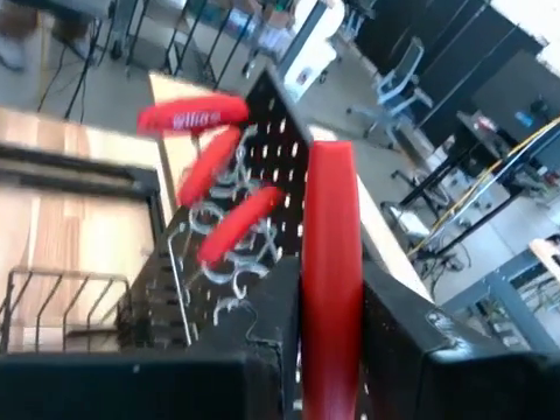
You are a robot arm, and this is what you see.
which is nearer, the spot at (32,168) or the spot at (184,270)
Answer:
The spot at (184,270).
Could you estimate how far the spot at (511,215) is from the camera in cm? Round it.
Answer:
403 centimetres.
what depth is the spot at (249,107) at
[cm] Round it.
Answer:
32 centimetres.
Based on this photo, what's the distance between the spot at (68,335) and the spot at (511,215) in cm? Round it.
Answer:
451 centimetres.
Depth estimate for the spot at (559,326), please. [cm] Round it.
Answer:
227 centimetres.
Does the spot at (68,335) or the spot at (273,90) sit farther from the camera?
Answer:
The spot at (68,335).
